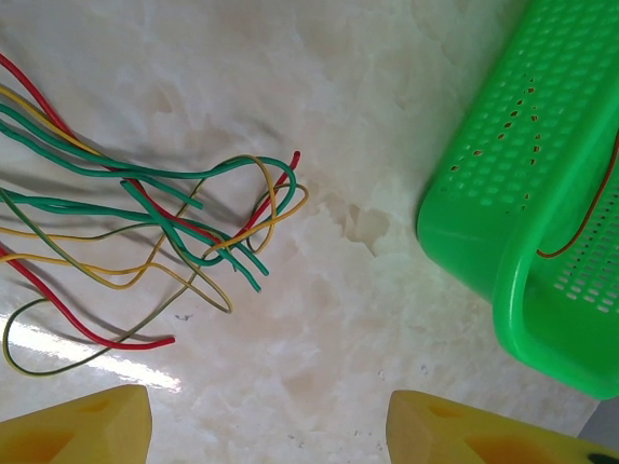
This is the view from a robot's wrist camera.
Input: Find: distance between gripper tips and the green basket at (522, 169). I need it in m. Answer in JSON.
Output: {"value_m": 0.198}
